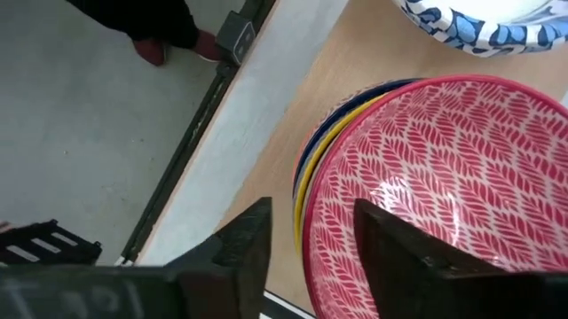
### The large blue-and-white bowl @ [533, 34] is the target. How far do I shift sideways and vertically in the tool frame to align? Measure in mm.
right: 146; up: 68

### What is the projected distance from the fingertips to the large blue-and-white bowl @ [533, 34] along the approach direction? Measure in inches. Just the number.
4.0

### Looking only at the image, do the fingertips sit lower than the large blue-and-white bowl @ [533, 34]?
yes

